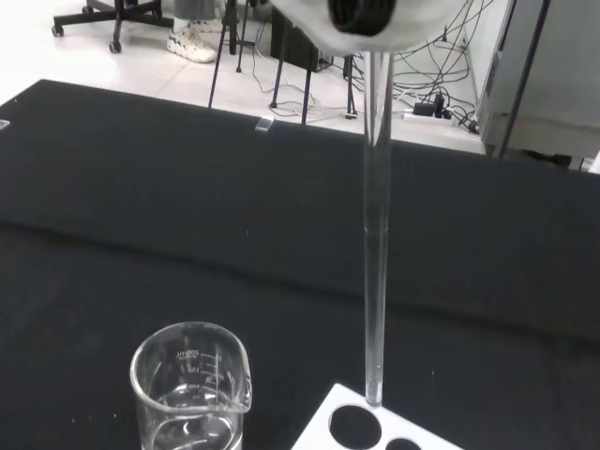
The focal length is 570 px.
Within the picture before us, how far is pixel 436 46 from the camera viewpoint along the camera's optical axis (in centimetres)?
337.5

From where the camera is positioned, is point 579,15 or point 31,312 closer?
point 31,312

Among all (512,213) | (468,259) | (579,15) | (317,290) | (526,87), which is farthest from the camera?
(526,87)

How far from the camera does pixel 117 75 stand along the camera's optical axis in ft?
8.798

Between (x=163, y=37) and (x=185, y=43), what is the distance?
0.265 metres

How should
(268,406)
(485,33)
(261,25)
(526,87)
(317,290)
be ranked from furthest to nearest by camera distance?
(261,25)
(485,33)
(526,87)
(317,290)
(268,406)

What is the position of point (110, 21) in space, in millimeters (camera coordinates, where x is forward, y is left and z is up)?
(3198, 1066, 1136)

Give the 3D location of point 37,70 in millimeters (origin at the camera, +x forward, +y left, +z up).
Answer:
(2644, 1215, 711)

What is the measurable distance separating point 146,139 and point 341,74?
240.7 centimetres

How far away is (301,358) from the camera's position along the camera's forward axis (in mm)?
472

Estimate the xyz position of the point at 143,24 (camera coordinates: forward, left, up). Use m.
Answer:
(3.254, 0.895, 1.136)

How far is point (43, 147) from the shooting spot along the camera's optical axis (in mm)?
699

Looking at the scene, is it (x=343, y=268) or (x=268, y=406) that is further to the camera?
(x=343, y=268)

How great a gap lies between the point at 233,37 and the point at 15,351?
2789mm

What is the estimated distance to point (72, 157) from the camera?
0.690 m

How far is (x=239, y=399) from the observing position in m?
0.330

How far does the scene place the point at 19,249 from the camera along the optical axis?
54.8 centimetres

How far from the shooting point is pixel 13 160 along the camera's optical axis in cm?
67.0

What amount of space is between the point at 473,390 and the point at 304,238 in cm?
22.8

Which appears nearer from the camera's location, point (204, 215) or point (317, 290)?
point (317, 290)

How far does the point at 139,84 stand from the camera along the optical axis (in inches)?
103.11

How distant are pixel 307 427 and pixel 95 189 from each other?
1.389 ft

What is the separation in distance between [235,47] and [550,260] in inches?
107.77
